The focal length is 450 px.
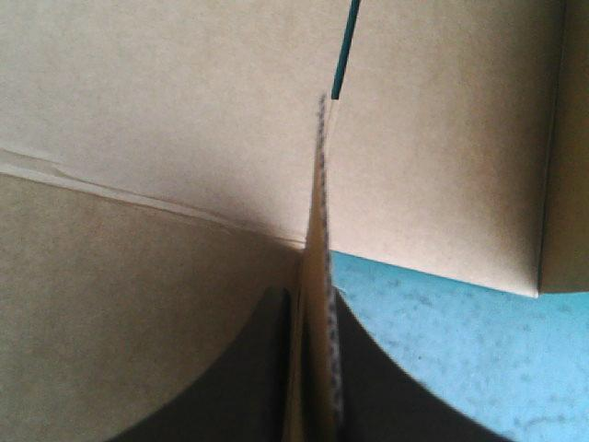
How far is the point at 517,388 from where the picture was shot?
18.3cm

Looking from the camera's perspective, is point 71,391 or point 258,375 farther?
point 71,391

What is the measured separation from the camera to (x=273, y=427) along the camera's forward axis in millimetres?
67

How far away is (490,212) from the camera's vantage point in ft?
0.630

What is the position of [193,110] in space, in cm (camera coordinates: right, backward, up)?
(-3.5, -16.2, 3.2)

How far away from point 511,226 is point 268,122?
0.368 feet

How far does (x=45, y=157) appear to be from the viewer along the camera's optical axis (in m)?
0.145

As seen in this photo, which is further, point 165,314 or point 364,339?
point 165,314

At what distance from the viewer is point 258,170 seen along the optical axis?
0.167 meters

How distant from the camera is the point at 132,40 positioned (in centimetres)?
15.9

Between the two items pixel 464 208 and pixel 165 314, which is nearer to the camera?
pixel 165 314

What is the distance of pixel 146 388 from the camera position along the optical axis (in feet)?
0.477

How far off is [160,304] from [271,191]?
54 mm

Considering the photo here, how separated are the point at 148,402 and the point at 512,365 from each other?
139 mm

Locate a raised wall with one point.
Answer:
(322, 184)

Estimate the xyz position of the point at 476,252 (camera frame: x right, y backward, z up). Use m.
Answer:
(0.075, -0.187, -0.022)

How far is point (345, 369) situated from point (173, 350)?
87 mm

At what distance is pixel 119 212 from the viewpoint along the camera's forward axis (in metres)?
0.150
